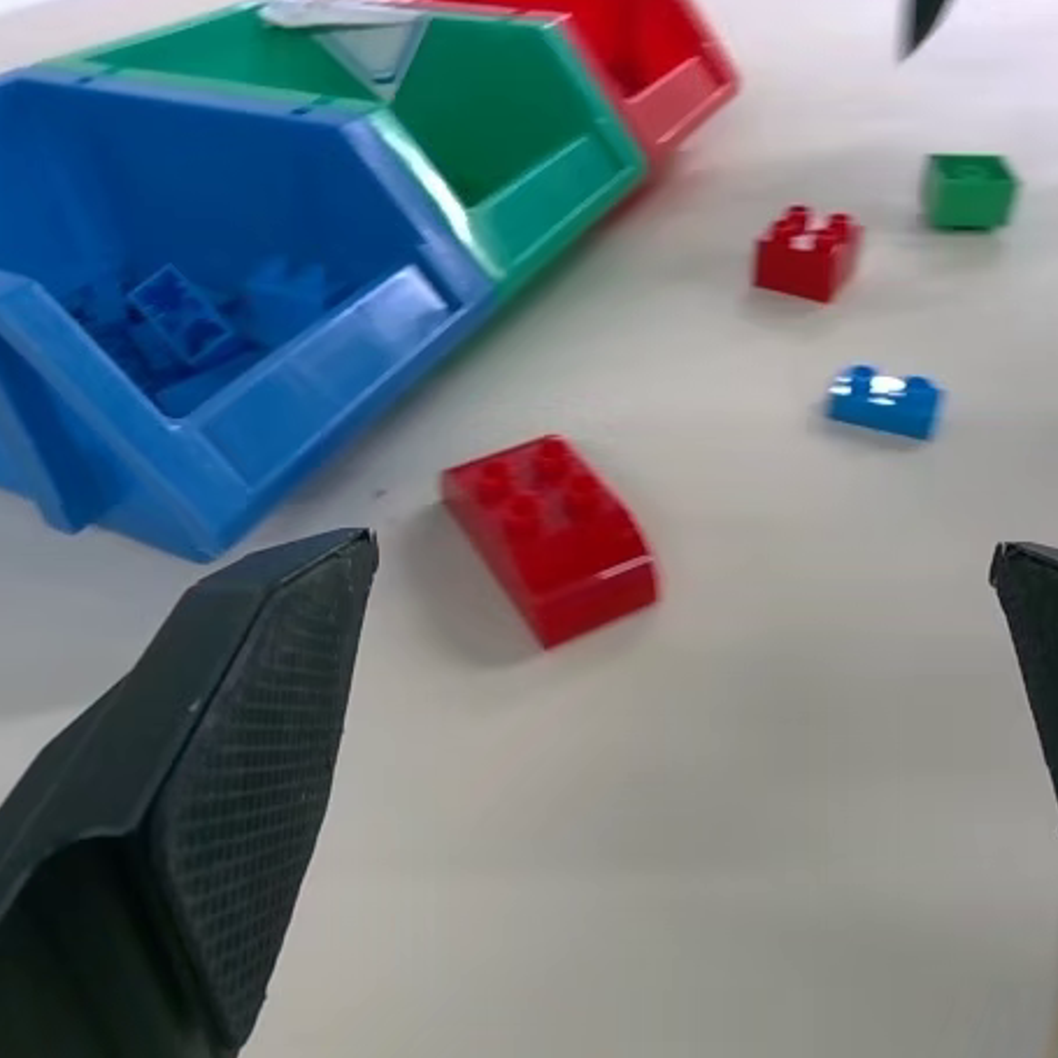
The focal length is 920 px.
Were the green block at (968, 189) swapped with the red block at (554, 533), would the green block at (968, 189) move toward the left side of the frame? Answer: yes
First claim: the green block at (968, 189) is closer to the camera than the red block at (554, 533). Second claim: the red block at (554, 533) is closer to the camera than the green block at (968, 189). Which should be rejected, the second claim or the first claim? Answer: the first claim
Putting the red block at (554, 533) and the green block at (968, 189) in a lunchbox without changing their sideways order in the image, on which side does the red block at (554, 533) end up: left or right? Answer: left
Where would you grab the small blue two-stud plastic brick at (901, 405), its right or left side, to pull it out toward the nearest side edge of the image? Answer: right
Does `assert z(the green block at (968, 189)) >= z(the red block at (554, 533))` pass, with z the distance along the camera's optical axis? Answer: yes
